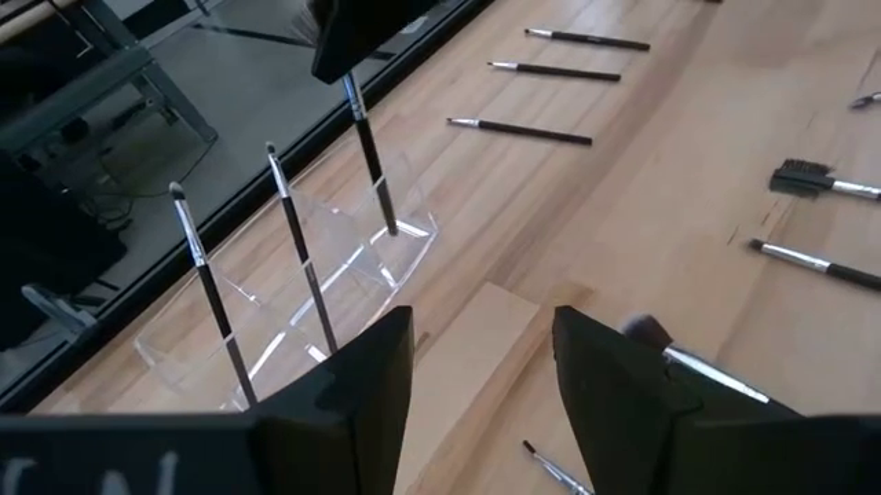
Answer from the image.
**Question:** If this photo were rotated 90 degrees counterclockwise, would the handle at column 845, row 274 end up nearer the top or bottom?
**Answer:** top

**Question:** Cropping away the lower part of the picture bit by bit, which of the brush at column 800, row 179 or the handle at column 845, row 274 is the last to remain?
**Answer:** the brush

